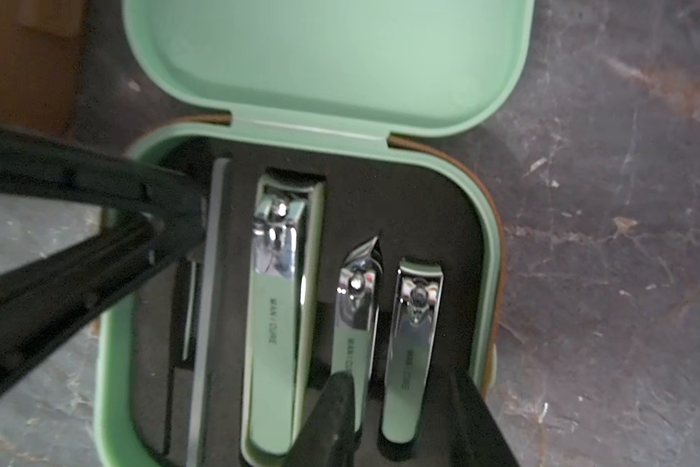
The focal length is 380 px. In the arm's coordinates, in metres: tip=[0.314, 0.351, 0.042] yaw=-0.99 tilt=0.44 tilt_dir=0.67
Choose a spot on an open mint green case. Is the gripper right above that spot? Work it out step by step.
Open mint green case: at (315, 1)
Spot straight below the gripper: (407, 360)
Gap right in the picture ≈ -0.029 m
Gap up in the picture ≈ 0.102 m
Picture right, in the arm's axes = (cos(yaw), sin(yaw)) = (cos(-0.99), sin(-0.99)) = (0.549, -0.836)
Picture up, in the arm's axes = (-sin(yaw), cos(yaw)) = (0.836, 0.549)
Move = gap right × picture right + gap up × picture up = -0.029 × (0.549, -0.836) + 0.102 × (0.836, 0.549) = (0.069, 0.080) m
New position = tip + move = (0.314, 0.351) + (0.069, 0.080) = (0.383, 0.431) m
Distance to move = √(0.069² + 0.080²) = 0.106 m
Lined up (within 0.02 m)? 0.106 ≥ 0.02, so no
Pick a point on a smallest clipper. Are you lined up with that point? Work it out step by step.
Smallest clipper: at (411, 346)
Spot straight below the gripper: (407, 360)
Gap right in the picture ≈ 0.001 m
Gap up in the picture ≈ 0.004 m
Picture right, in the arm's axes = (cos(yaw), sin(yaw)) = (cos(-0.99), sin(-0.99)) = (0.549, -0.836)
Picture up, in the arm's axes = (-sin(yaw), cos(yaw)) = (0.836, 0.549)
Move = gap right × picture right + gap up × picture up = 0.001 × (0.549, -0.836) + 0.004 × (0.836, 0.549) = (0.004, 0.001) m
New position = tip + move = (0.314, 0.351) + (0.004, 0.001) = (0.318, 0.352) m
Distance to move = √(0.004² + 0.001²) = 0.004 m
Lined up (within 0.02 m)? 0.004 < 0.02, so yes
